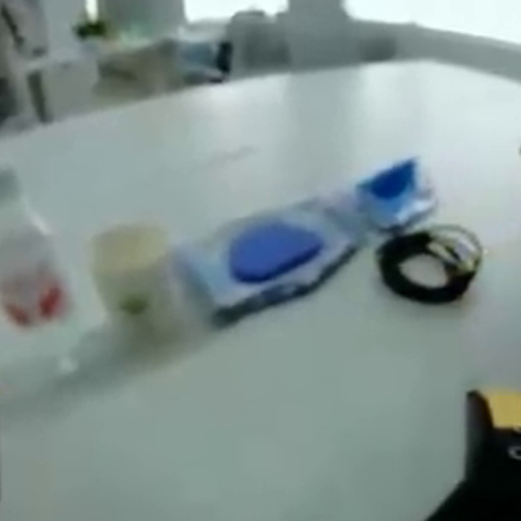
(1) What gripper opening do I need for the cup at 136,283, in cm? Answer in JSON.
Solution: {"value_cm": 6.1}
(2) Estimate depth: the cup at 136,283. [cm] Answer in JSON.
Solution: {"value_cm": 31.5}
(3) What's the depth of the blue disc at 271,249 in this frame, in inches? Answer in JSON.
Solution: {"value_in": 17.3}
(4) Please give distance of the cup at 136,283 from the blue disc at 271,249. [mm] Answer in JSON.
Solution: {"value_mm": 172}
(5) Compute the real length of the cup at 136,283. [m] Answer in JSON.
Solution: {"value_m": 0.096}
